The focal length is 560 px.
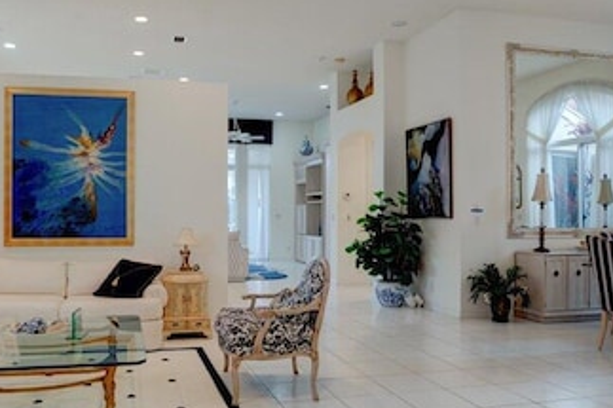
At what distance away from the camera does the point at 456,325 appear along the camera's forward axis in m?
6.28

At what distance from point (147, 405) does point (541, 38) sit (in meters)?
6.10

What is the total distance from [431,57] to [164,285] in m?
4.32

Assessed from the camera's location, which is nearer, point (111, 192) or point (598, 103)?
point (111, 192)

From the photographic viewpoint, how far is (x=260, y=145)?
44.6ft

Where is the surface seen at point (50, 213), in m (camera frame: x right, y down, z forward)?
(-2.65, 0.10, 5.51)

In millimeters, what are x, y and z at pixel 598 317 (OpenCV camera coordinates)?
(3275, 1299, 6775)

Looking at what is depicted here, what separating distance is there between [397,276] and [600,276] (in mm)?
2630

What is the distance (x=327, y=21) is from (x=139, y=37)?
242 centimetres

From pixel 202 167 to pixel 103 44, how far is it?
281 cm

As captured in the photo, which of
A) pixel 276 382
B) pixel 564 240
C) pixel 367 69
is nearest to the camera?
pixel 276 382

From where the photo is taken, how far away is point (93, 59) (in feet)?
26.5

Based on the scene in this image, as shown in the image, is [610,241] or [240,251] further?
[240,251]

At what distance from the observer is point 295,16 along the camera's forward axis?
21.5ft

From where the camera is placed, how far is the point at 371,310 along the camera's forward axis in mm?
7253

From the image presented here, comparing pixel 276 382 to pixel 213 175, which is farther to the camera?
pixel 213 175

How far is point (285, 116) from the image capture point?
13346 millimetres

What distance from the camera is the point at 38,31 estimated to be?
22.0ft

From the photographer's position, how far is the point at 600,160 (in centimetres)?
732

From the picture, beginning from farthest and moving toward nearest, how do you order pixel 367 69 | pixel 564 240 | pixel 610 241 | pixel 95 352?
pixel 367 69, pixel 564 240, pixel 610 241, pixel 95 352

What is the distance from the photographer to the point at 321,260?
391 cm

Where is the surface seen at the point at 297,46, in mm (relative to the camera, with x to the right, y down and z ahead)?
(-163, -2170, 7788)

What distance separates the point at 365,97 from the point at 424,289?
117 inches
